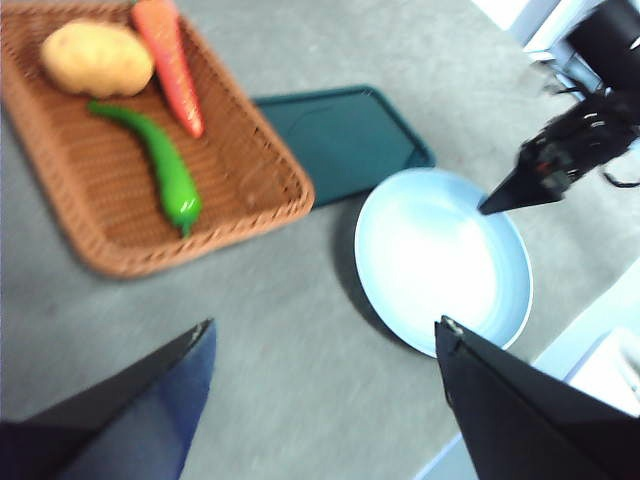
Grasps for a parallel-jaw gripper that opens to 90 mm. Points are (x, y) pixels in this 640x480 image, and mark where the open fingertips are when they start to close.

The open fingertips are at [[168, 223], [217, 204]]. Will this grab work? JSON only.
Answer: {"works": false, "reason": "off_balance"}

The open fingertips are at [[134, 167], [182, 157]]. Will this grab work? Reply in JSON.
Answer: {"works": true}

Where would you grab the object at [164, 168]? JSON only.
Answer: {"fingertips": [[133, 187], [199, 176]]}

